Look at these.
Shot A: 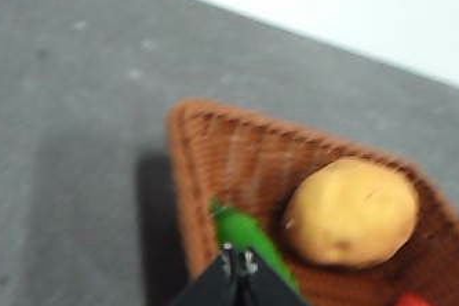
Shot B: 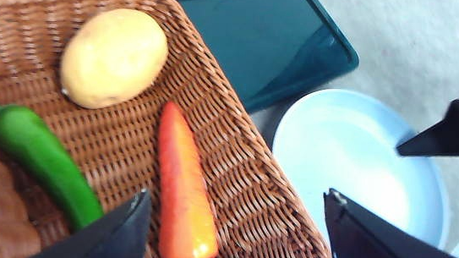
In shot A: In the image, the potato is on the right.
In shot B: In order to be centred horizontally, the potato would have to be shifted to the right.
